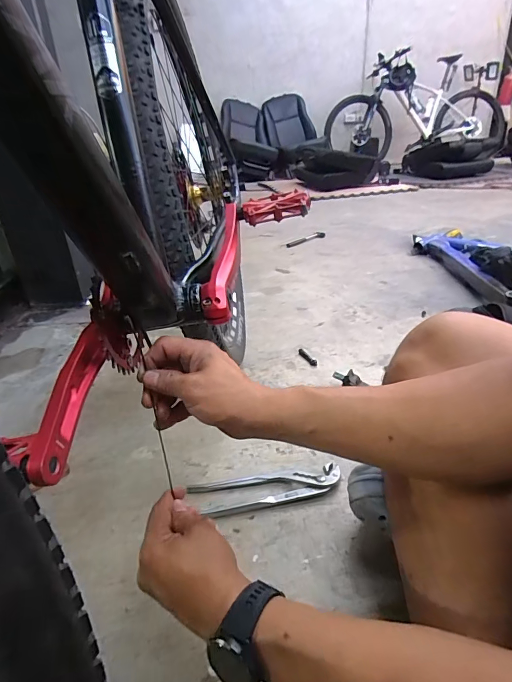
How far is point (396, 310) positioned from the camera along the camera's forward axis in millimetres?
1128

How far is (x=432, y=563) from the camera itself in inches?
13.63

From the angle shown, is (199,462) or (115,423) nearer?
(199,462)

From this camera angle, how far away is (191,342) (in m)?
0.40

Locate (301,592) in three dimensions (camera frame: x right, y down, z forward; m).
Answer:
(0.053, 0.290, 0.454)

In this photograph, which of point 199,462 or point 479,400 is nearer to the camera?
point 479,400

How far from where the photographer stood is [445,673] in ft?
0.76

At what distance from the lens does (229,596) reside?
0.33m

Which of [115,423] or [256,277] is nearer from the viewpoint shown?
[115,423]

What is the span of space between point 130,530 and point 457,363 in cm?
46.7

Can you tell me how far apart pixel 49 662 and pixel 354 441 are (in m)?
0.26

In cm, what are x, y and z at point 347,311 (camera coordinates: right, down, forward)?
(26.2, -8.4, 113.7)

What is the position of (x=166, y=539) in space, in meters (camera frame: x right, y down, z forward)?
(-0.081, 0.181, 0.361)

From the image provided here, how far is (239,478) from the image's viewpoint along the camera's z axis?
602mm

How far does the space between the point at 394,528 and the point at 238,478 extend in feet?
0.87

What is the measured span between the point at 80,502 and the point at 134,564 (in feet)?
0.49

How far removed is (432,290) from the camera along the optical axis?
1.24 meters

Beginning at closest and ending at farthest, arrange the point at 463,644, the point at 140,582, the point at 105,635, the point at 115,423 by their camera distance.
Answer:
the point at 463,644
the point at 140,582
the point at 105,635
the point at 115,423

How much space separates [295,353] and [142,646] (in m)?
0.63

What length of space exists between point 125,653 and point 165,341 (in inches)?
12.95

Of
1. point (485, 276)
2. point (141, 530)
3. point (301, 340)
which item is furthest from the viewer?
point (485, 276)

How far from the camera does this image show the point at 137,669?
1.308 ft

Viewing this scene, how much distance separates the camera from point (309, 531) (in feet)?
1.72
